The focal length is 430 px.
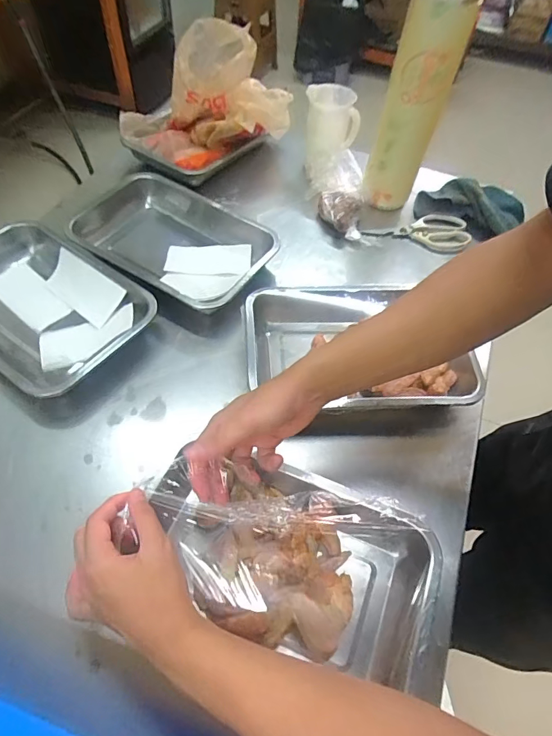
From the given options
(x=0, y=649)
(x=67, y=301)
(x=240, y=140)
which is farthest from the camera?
(x=240, y=140)

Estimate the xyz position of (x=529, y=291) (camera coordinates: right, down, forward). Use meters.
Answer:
(0.229, -0.068, 0.395)

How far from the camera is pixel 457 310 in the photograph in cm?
40.0

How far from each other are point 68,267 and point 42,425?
25.5 cm

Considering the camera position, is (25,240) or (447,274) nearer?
(447,274)

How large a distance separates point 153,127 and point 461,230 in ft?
2.091

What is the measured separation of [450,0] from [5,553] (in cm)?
86.7

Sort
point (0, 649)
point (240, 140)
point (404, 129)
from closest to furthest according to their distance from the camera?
1. point (0, 649)
2. point (404, 129)
3. point (240, 140)

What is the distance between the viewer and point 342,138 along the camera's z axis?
844 mm

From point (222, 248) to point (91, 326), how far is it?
25.8 cm

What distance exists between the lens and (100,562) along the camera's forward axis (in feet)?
1.076

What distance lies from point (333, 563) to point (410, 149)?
0.688 metres

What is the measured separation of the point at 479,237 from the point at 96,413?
71.7cm

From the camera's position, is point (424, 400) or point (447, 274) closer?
point (447, 274)

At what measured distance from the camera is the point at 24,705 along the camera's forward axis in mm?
357

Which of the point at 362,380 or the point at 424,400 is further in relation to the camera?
the point at 424,400

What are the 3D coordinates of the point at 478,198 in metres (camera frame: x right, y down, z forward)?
(0.370, -0.309, 0.811)

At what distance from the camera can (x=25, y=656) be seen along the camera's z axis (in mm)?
386

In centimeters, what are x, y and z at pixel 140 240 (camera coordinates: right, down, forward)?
(-23.6, -22.0, 75.3)

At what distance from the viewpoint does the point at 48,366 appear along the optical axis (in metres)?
0.587

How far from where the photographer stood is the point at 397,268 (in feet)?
2.538

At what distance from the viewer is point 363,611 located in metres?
0.433

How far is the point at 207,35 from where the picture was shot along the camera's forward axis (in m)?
0.759
